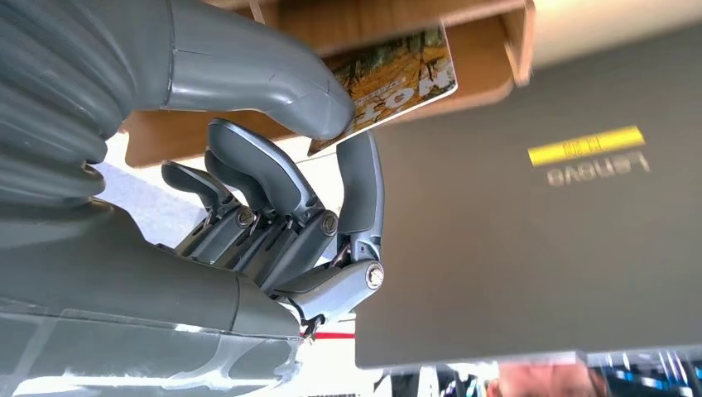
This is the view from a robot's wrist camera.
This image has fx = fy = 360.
Q: From the camera's viewpoint, is pixel (637, 41) closer in than pixel (331, 41)? Return JSON.
A: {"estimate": false}
Q: Depth of pixel (690, 290) from the viewer (mm)? No need to be exact. Return JSON.
A: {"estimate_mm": 179}
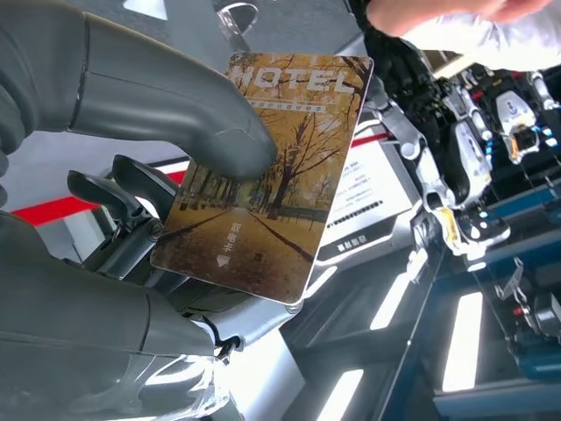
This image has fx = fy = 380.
Q: Depth of pixel (404, 47) from the viewer (mm)? No need to be exact. Return JSON.
A: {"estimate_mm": 1942}
